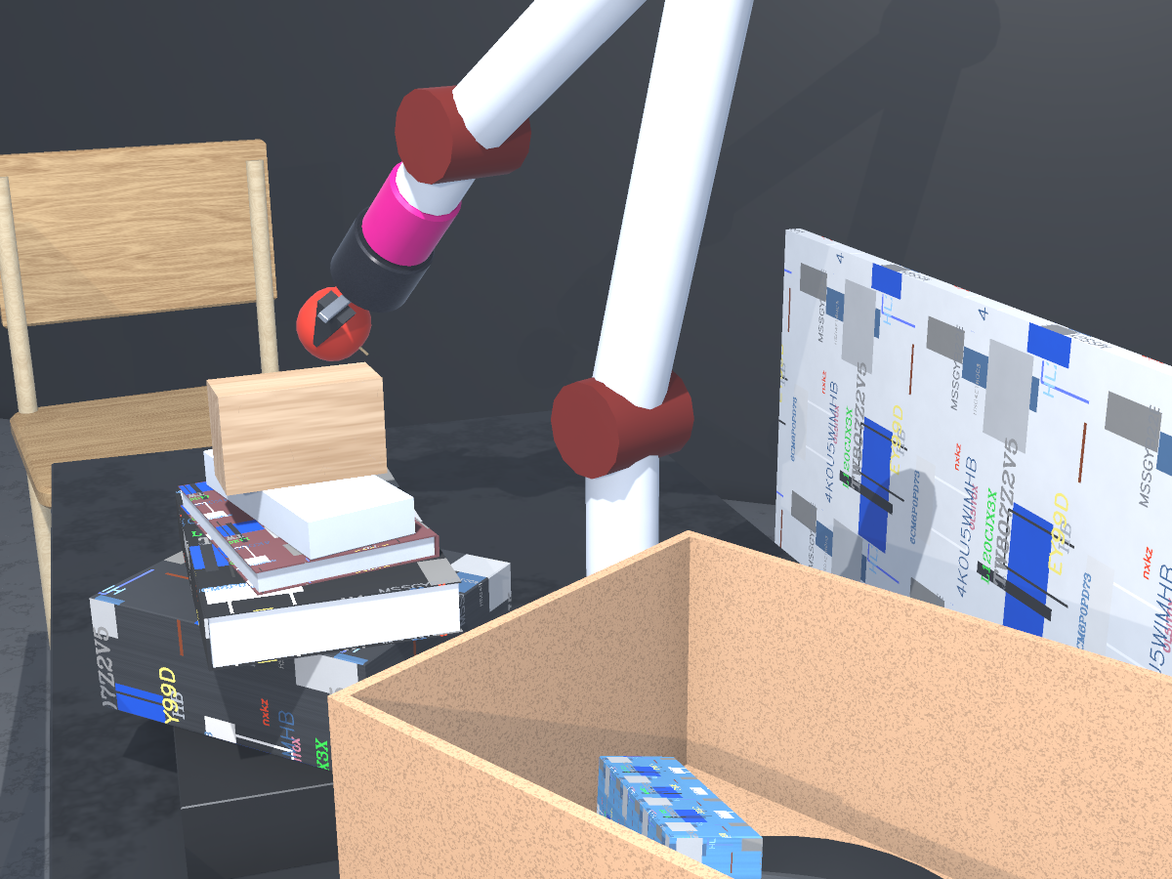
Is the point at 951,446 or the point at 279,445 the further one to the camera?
the point at 951,446

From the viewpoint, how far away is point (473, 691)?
834 mm

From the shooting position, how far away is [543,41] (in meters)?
1.048

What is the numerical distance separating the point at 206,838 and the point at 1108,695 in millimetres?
521

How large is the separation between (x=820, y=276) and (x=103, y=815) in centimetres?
109.1

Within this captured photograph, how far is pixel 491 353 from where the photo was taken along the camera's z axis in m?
3.303

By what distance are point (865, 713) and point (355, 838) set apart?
0.319 meters

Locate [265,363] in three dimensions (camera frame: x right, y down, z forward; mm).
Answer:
(-525, -124, 2441)

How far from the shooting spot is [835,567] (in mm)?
1818

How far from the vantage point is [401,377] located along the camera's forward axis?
11.143ft

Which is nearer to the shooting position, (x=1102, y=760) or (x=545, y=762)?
(x=1102, y=760)

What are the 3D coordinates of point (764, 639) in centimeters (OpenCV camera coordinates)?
(11.3, 12.6, 94.3)

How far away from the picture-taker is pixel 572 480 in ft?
5.149

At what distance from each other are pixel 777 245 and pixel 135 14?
154.0 cm

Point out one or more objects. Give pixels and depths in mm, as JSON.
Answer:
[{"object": "box", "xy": [677, 813], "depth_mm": 745}]

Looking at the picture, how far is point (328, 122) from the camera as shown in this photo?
3266mm

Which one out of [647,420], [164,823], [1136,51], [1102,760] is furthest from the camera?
[1136,51]

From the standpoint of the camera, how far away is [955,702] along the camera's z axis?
33.80 inches
